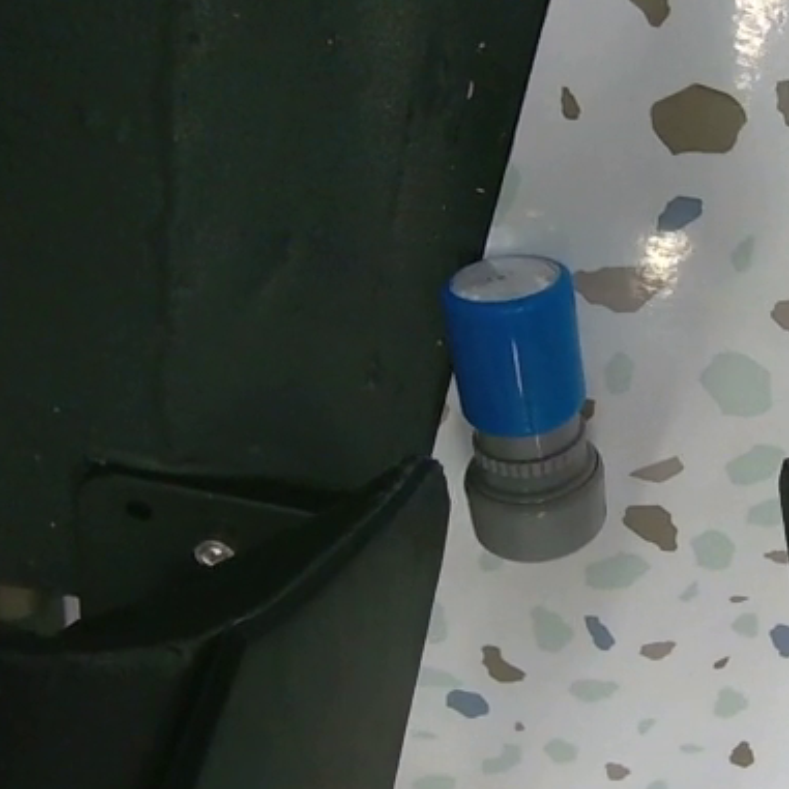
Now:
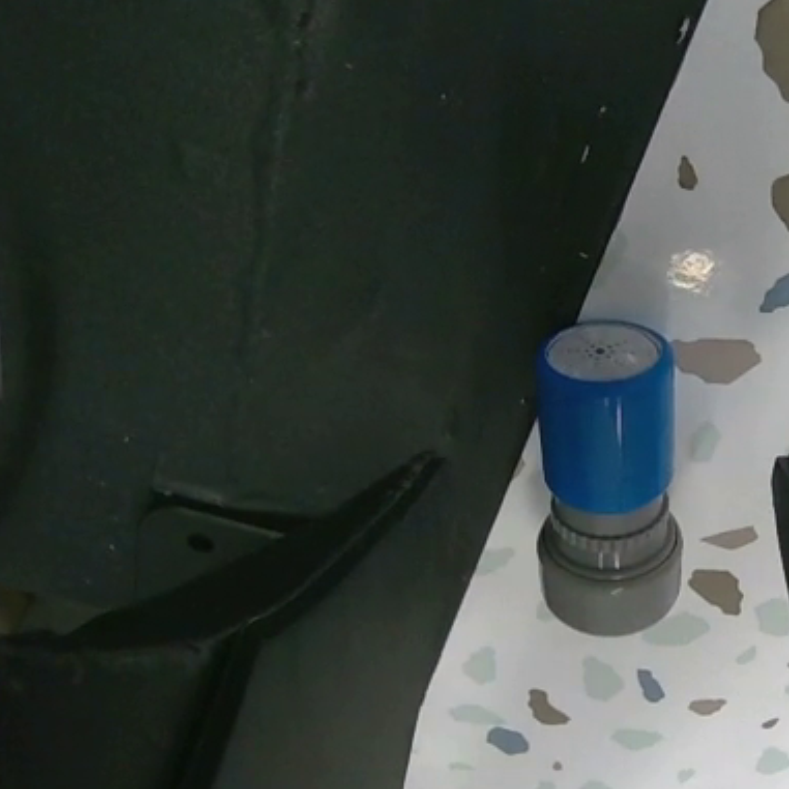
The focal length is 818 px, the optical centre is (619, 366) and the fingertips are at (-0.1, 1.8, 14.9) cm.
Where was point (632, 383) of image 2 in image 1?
[532, 301]
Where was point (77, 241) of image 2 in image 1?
out of view
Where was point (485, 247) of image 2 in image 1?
[386, 189]
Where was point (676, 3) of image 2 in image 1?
out of view
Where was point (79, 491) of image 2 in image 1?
[15, 467]
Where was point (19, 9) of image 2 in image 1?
out of view
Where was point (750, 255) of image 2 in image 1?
[639, 181]
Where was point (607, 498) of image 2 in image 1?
[522, 420]
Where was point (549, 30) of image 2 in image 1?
out of view
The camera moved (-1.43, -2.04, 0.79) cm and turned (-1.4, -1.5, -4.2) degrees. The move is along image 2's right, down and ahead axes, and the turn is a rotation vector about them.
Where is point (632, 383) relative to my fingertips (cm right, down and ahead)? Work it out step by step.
Match in image 1: (532, 301)
Lens distortion: small
With the camera's turn undone = (532, 301) rotated by (1.4, 1.5, 4.2) degrees = (559, 276)
Parallax in y = 276 - 383 = -107 px
Pixels from centre = 276 - 366 = -90 px
Depth = (focal length * move down - pixels from centre * move ahead) / parallax = (818 * (-2.04) - (-90) * 0.79) / (-107) = (-1668.72 - (-71.1)) / (-107) = -1597.62 / (-107) = 14.9 cm
Right of the camera = (x - centre x) * depth / focal length = (632 - 619) * 14.9 / 818 = 0.2 cm
Down from the camera = (y - centre y) * depth / focal length = (383 - 366) * 14.9 / 818 = 0.3 cm
Offset = (right, down, depth) - fingertips = (0.2, 0.3, 14.9) - (-0.1, 1.8, 14.9) = (0.3, -1.5, 0.0) cm
Between the fingers? maybe
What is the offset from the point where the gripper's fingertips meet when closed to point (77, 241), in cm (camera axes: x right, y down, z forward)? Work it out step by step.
Match in image 1: out of view, so can't triangulate
Depth by eye ~ 15.7 cm
Right of the camera = (x - centre x) * depth / focal length = (77 - 619) * 15.7 / 818 = -10.4 cm
Down from the camera = (y - centre y) * depth / focal length = (241 - 366) * 15.7 / 818 = -2.4 cm
Offset = (right, down, depth) - fingertips = (-10.4, -2.4, 15.7) - (-0.1, 1.8, 14.9) = (-10.3, -4.2, 0.8) cm
Between the fingers? no
